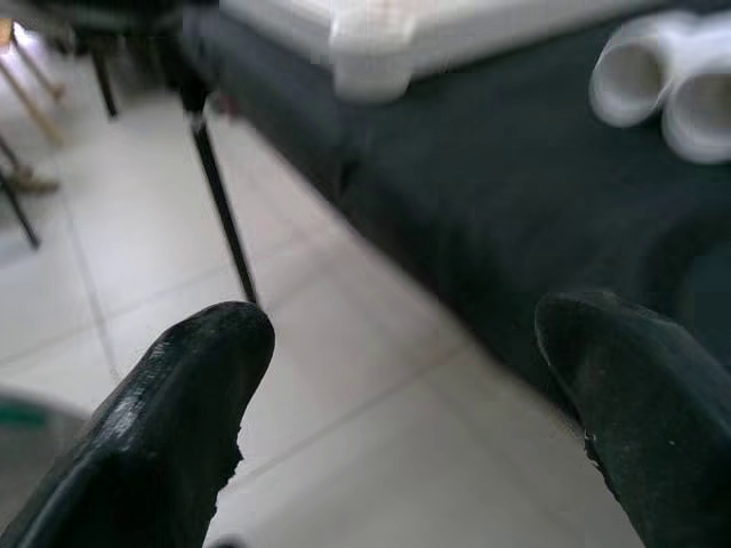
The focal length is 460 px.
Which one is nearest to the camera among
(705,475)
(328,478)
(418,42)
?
(705,475)

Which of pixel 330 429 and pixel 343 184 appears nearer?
pixel 343 184

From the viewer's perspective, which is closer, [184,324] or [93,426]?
[93,426]

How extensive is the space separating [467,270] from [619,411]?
0.421 feet

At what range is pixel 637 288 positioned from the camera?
0.18 metres

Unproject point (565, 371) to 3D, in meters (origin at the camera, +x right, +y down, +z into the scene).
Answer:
(0.040, 0.021, 0.092)

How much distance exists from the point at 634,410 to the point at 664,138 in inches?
9.82

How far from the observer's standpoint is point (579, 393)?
88mm

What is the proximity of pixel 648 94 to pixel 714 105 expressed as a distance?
3.7 cm

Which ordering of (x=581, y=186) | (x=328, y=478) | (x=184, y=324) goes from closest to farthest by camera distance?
(x=184, y=324), (x=581, y=186), (x=328, y=478)

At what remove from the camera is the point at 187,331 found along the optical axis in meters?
0.08

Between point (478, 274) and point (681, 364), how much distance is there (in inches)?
5.22

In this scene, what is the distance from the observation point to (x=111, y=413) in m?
0.06

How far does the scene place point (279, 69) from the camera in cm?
36.2

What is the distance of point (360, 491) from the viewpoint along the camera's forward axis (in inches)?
32.46

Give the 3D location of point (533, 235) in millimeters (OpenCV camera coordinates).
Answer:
(76, -14, 209)

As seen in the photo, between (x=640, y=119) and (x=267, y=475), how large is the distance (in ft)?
2.66

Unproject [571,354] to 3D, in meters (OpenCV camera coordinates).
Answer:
(0.040, 0.017, 0.090)

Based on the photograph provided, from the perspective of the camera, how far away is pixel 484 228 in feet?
0.70

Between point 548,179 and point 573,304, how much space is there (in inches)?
6.69

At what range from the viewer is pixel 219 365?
0.255 ft

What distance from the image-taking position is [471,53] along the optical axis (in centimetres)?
35.6

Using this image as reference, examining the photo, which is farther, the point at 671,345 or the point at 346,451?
the point at 346,451
